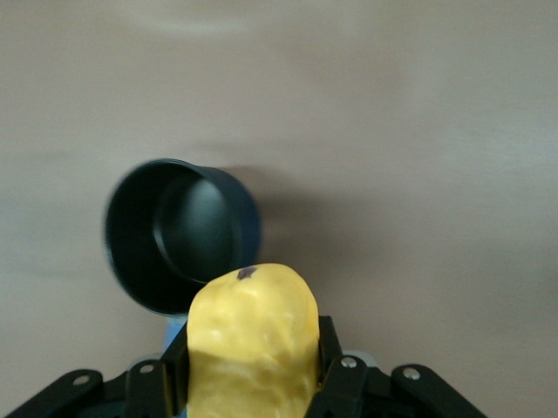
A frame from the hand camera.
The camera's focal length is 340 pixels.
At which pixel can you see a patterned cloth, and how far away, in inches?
I don't see a patterned cloth.
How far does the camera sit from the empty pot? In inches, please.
The empty pot sits about 17.8in away.
